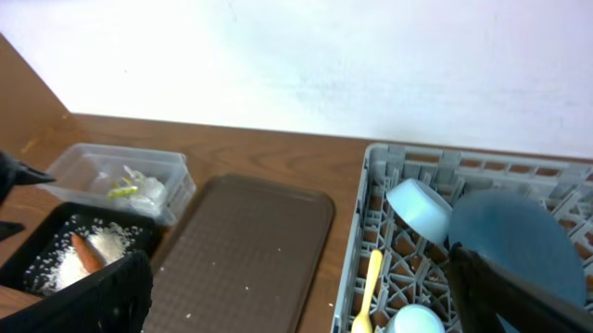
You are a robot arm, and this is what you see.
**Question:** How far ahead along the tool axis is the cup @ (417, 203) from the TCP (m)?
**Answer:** ~0.321 m

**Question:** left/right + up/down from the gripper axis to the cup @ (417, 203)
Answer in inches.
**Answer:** Right by 7.3 in, then down by 6.7 in

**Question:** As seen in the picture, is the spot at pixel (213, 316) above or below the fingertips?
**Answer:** Below

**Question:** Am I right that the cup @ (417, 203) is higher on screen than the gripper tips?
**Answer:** Yes

